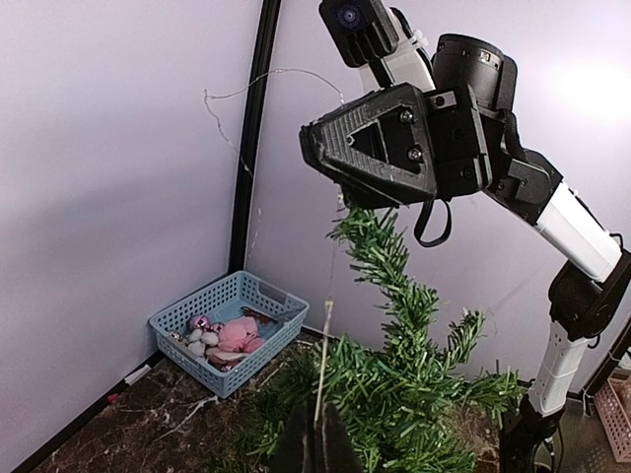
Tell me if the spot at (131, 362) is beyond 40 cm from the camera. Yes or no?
Yes
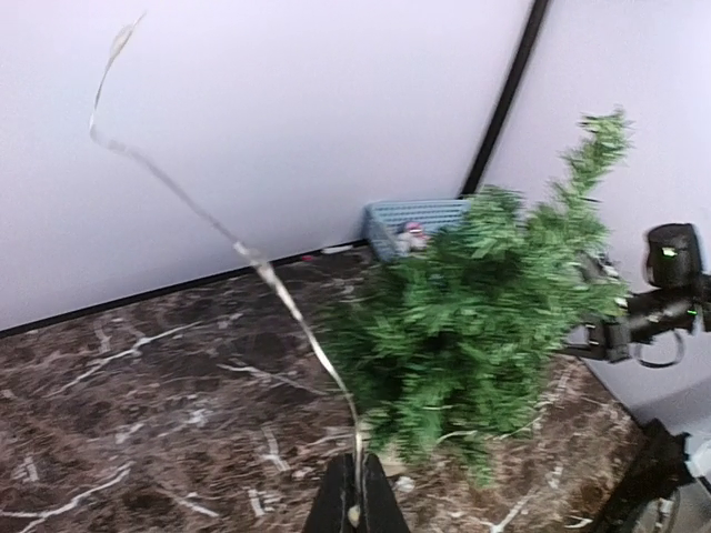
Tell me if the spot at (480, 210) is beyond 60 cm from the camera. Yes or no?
No
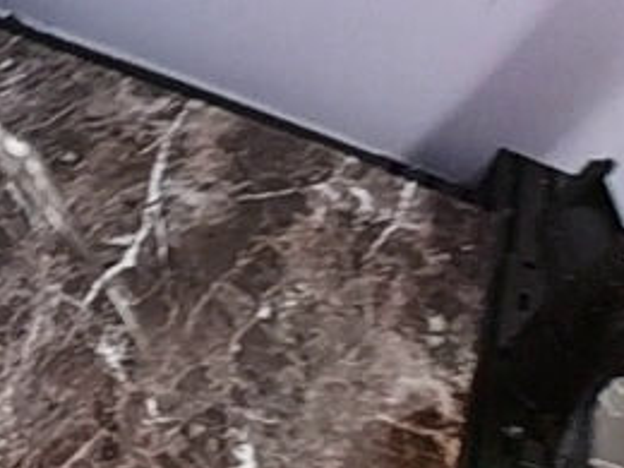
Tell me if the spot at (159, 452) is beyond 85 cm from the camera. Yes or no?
No
